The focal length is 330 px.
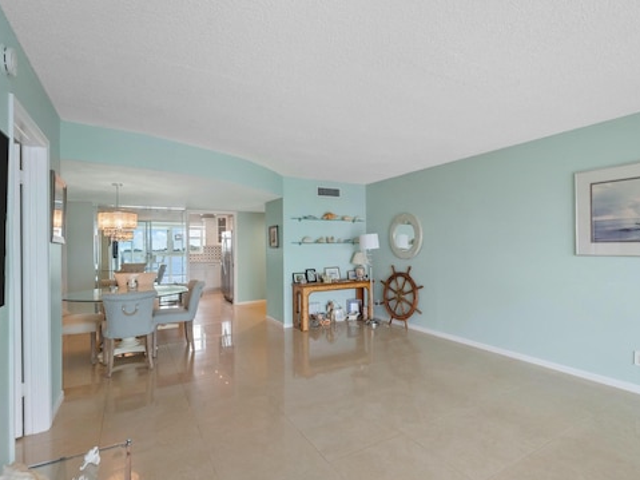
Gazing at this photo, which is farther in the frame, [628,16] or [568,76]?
[568,76]

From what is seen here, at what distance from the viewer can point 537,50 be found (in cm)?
189

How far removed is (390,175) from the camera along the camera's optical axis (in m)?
5.37

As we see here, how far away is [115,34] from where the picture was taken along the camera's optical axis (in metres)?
1.88

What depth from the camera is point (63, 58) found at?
2130 millimetres

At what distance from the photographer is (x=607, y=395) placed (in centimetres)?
273

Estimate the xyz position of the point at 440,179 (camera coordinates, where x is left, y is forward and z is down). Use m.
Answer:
(-1.70, 4.60, -0.84)

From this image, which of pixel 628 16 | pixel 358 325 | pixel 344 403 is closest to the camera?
pixel 628 16

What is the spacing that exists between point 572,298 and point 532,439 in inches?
66.8

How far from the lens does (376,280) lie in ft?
19.1

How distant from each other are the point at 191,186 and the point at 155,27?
9.39ft

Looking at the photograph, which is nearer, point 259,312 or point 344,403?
point 344,403

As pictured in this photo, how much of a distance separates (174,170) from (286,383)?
251 cm

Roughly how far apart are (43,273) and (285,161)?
285 centimetres

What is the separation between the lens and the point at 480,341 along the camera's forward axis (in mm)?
4055

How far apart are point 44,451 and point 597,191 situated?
15.5 ft

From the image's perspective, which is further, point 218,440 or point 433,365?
point 433,365

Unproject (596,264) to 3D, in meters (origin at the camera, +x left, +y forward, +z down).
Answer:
(-2.61, 3.00, 0.23)

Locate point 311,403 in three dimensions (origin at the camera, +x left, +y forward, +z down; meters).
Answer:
(0.06, 2.75, 1.34)

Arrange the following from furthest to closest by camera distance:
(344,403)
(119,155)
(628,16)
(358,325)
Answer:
(358,325), (119,155), (344,403), (628,16)

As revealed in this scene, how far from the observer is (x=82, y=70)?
227 centimetres

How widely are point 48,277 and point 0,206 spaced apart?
56.6 inches

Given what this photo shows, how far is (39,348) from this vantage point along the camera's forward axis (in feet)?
8.00
